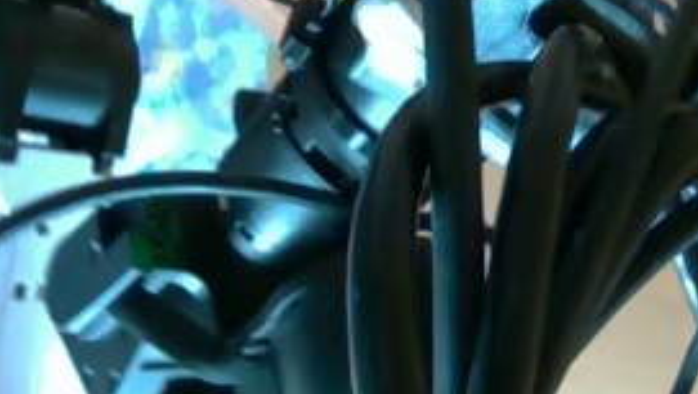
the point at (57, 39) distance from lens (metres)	0.403
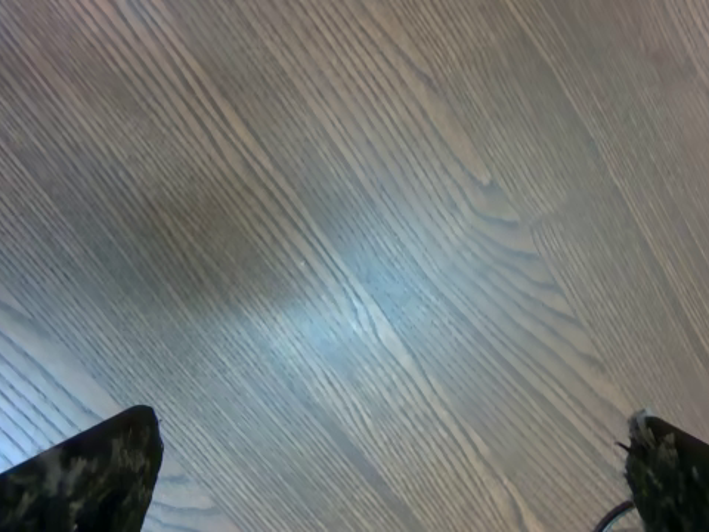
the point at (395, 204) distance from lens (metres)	0.326
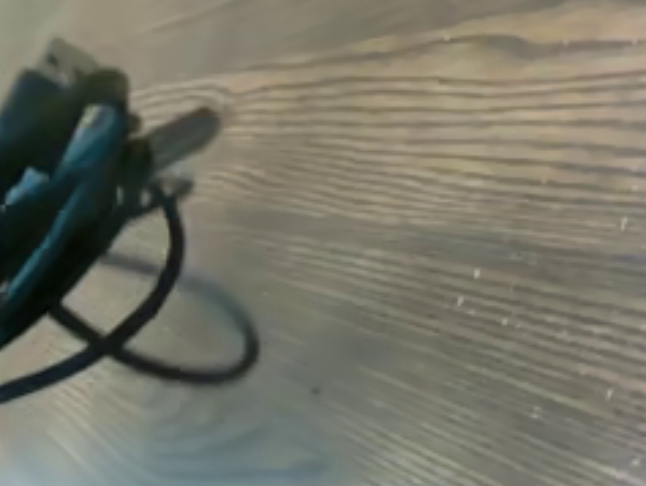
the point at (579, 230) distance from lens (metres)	0.263
